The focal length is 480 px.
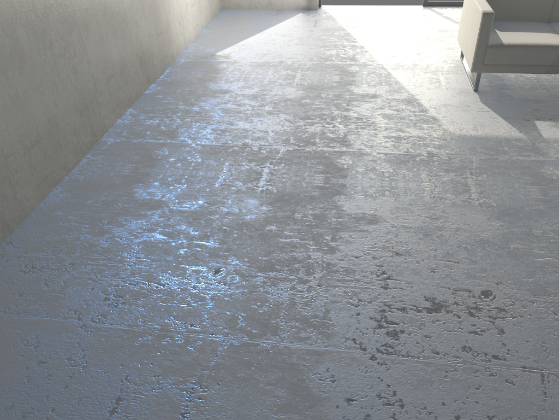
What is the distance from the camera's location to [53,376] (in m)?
1.84

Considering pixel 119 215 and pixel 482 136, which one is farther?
pixel 482 136

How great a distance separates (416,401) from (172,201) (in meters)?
1.67

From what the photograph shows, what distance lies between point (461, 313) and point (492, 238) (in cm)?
55

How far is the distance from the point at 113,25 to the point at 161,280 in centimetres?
214

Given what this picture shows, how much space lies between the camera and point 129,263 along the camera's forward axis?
7.66ft

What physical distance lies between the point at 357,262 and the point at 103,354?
1.17 meters

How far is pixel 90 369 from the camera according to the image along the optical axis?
1862mm

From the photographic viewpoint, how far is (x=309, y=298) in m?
2.11

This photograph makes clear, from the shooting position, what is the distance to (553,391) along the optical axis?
67.5 inches

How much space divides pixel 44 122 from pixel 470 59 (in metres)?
3.04

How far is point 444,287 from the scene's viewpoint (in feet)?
7.00

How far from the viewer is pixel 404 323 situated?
198 cm

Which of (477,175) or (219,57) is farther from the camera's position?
(219,57)

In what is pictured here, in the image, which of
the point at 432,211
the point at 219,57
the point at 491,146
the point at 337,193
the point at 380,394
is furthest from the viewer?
the point at 219,57

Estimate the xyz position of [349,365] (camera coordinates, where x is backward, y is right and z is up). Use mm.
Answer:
(-1835, 264, -586)

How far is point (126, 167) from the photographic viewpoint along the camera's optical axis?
3060 millimetres

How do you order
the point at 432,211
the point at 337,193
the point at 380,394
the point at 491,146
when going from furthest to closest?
the point at 491,146 > the point at 337,193 > the point at 432,211 > the point at 380,394

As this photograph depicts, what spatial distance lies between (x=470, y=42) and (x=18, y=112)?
3208 millimetres

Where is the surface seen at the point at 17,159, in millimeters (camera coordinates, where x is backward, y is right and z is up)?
(-2569, -1389, 265)

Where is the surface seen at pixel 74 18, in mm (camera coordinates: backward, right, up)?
(-2988, -1265, 1181)

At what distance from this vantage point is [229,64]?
4.47 metres

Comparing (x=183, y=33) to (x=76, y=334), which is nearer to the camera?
(x=76, y=334)
